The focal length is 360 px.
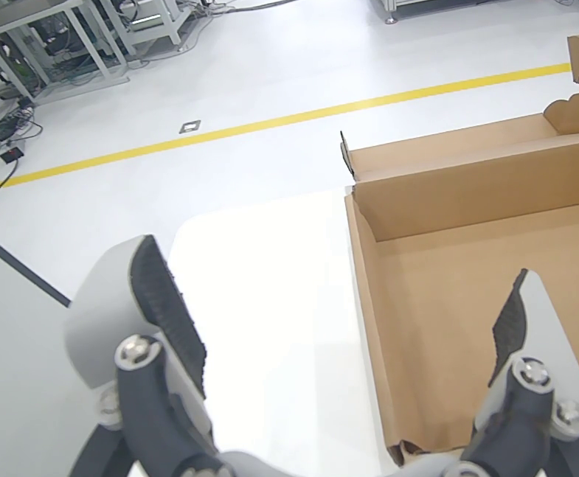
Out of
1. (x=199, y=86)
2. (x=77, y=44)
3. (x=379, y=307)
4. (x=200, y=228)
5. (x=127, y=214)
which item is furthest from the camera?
(x=77, y=44)

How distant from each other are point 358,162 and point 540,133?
0.263 metres

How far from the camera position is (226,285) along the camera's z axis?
368mm

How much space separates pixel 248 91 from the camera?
2.192 m

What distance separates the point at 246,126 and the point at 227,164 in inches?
12.54

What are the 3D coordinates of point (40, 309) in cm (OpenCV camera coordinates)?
(-36.0, 10.2, 53.1)

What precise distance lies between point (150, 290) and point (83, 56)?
378.0cm

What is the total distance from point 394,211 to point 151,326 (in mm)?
282

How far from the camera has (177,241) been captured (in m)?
0.433

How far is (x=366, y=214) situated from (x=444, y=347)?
0.140 metres

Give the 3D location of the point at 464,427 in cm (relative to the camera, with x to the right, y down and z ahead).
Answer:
(11.7, 12.7, 21.7)

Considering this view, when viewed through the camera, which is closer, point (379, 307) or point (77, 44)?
point (379, 307)

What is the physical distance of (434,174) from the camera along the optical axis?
312mm

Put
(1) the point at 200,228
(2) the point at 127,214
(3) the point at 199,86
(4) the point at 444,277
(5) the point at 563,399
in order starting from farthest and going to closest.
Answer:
(3) the point at 199,86
(2) the point at 127,214
(1) the point at 200,228
(4) the point at 444,277
(5) the point at 563,399

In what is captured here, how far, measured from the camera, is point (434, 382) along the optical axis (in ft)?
0.797

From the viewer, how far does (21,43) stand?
2.861 m

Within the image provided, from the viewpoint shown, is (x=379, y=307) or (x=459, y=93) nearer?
(x=379, y=307)

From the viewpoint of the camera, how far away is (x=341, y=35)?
97.28 inches

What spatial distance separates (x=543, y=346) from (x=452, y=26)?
2.725 meters

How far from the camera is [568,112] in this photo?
413 millimetres

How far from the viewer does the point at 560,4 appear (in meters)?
2.145

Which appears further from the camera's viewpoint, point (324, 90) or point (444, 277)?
point (324, 90)

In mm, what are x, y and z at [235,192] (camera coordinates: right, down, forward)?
(-229, -196, 1561)
